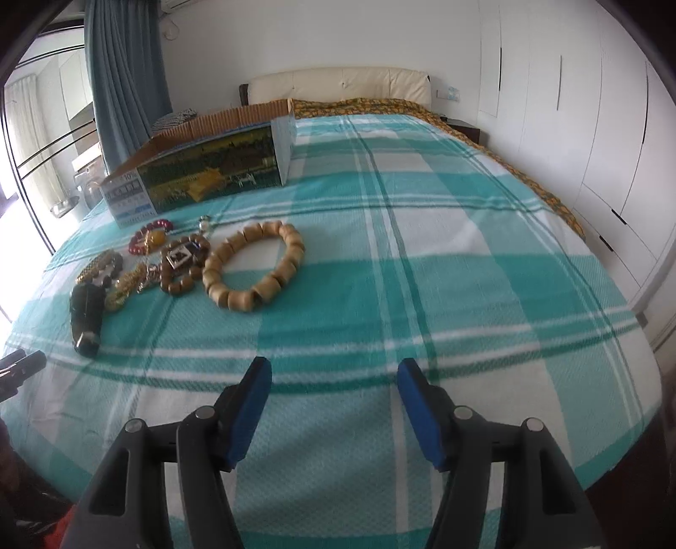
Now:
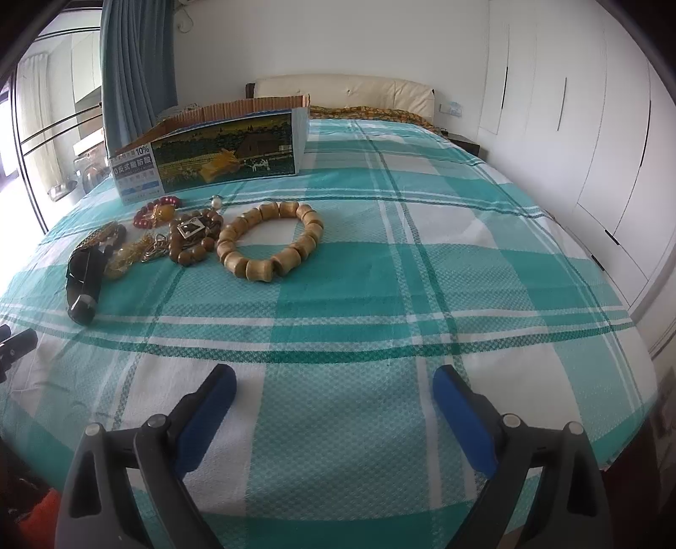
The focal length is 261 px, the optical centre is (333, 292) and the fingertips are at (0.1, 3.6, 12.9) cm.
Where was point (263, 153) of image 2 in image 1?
[247, 168]
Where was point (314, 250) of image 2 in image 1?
[295, 274]
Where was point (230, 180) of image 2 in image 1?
[218, 196]
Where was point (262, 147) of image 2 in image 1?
[245, 162]
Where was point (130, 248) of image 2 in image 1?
[126, 279]
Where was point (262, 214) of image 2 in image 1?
[245, 237]
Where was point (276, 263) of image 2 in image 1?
[256, 293]
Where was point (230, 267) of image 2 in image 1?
[214, 298]
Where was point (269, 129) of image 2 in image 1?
[250, 144]
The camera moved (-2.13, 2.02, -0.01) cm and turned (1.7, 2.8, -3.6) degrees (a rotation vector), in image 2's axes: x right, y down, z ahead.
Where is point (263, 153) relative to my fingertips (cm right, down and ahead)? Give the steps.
Match in image 1: (247, 168)
Lens distortion: large, but it has little effect on this depth
With the camera's turn undone = (247, 168) rotated by (-1.7, -2.8, 3.6) degrees = (242, 170)
Parallax in x = 242 - 263 = -21 px
Pixels from centre = 242 - 333 = -91 px
Depth = (focal length * move right - pixels from centre * move ahead) / parallax = (261 * (-2.13) - (-91) * (-0.01)) / (-21) = (-555.93 - 0.91) / (-21) = -556.84 / (-21) = 26.5 cm
Right of the camera: about -8.1 cm
Down from the camera: about -16.1 cm
From the fingertips = (right, down, depth) - fingertips = (-8.1, -16.1, 26.5) - (0.1, 3.6, 12.9) = (-8.2, -19.7, 13.6) cm
Is that point where the fingertips would close? no
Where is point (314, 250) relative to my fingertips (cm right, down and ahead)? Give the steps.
Match in image 1: (295, 274)
Lens distortion: small
With the camera's turn undone = (295, 274) rotated by (-1.7, -2.8, 3.6) degrees = (283, 279)
Parallax in x = 283 - 314 = -31 px
Pixels from centre = 283 - 333 = -50 px
Depth = (focal length * move right - pixels from centre * move ahead) / parallax = (261 * (-2.13) - (-50) * (-0.01)) / (-31) = (-555.93 - 0.5) / (-31) = -556.43 / (-31) = 17.9 cm
Right of the camera = (x - centre x) * depth / focal length = (314 - 333) * 17.9 / 261 = -1.3 cm
Down from the camera = (y - centre y) * depth / focal length = (250 - 292) * 17.9 / 261 = -2.9 cm
From the fingertips = (right, down, depth) - fingertips = (-1.3, -2.9, 17.9) - (0.1, 3.6, 12.9) = (-1.4, -6.5, 5.0) cm
Is that point where the fingertips would close? no
